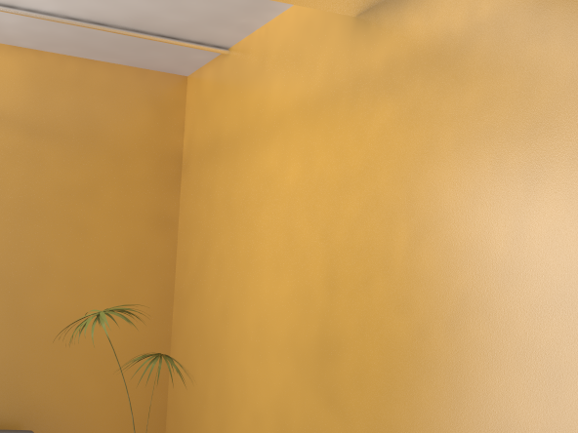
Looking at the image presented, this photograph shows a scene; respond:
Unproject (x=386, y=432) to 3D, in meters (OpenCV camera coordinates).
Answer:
(0.60, 1.35, 5.42)

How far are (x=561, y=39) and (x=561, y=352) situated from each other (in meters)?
1.55

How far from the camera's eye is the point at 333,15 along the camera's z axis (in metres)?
6.60

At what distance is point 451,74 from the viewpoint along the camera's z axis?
5.24 m

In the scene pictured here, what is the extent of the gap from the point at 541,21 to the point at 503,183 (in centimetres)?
85

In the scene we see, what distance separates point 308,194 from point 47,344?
3.36m

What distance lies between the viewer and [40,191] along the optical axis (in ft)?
27.8

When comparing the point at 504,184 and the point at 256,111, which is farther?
the point at 256,111

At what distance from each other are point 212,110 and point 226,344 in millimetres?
2378

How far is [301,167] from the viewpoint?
6.80 metres

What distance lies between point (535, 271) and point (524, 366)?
479 mm

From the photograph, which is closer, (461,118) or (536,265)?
(536,265)

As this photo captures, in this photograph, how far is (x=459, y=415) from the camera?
4.84 meters

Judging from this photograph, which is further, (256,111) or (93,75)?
(93,75)

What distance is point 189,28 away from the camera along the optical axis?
785 centimetres

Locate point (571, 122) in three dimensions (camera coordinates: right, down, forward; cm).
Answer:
(137, -46, 436)

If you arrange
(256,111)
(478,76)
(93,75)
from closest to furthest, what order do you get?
(478,76) < (256,111) < (93,75)

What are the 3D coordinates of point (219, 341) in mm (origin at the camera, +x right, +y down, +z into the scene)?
(-638, 1146, 7856)

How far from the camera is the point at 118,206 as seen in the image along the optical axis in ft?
29.0

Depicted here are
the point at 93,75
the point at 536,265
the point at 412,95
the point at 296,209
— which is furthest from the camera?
the point at 93,75

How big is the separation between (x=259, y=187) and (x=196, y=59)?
1.98 metres

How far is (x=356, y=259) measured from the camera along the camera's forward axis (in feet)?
19.5

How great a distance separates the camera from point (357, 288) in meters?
5.89
